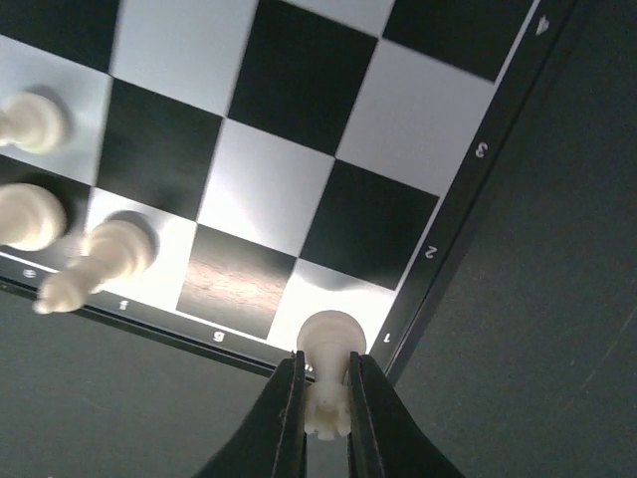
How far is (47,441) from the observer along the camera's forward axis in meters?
0.17

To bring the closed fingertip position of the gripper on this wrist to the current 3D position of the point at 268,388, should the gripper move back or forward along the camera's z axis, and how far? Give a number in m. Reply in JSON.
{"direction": "back", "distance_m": 0.023}

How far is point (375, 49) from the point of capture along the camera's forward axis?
3.82 inches

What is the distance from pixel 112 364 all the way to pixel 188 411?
1.41 inches

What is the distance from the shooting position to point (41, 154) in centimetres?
11.0

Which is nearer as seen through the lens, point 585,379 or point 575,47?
point 575,47

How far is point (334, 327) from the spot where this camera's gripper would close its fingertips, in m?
0.02

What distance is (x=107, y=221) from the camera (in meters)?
0.12

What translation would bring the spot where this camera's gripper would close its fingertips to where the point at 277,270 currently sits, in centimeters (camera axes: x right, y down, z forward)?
(-1.4, -2.4, 2.4)

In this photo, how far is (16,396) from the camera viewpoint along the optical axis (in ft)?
0.53

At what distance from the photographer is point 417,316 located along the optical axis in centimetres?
12.3

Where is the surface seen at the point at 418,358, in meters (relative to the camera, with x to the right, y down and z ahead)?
(0.039, 0.045, 0.146)

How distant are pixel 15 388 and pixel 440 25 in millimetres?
204

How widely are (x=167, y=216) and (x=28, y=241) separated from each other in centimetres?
3.8

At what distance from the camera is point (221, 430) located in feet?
0.54

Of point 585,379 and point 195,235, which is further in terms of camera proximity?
point 585,379

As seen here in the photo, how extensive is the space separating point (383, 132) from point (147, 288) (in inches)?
3.39

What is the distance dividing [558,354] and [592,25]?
109mm

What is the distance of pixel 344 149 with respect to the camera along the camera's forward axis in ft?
0.35

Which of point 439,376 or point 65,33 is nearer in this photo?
point 65,33

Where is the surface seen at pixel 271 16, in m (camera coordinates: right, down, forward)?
(-0.011, -0.055, 0.095)

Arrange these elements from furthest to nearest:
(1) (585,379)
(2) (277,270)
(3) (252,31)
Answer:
1. (1) (585,379)
2. (2) (277,270)
3. (3) (252,31)

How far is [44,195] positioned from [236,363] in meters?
0.08

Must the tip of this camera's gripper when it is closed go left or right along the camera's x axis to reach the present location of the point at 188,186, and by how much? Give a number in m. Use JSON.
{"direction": "left", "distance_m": 0.039}

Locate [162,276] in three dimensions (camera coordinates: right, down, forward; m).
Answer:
(-0.047, 0.011, 0.122)

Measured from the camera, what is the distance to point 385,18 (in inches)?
3.72

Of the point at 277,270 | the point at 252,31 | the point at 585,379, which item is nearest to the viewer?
the point at 252,31
